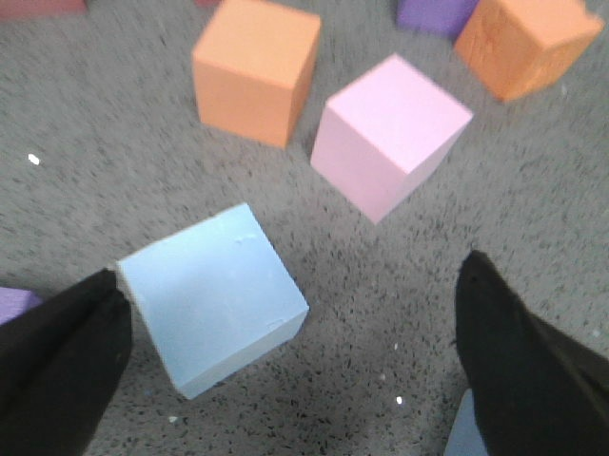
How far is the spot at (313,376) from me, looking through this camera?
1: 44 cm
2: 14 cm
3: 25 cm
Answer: 3: 25 cm
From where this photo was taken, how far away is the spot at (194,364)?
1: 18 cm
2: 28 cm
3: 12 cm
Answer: 1: 18 cm
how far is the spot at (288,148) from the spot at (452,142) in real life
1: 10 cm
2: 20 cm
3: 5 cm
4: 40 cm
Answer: 1: 10 cm
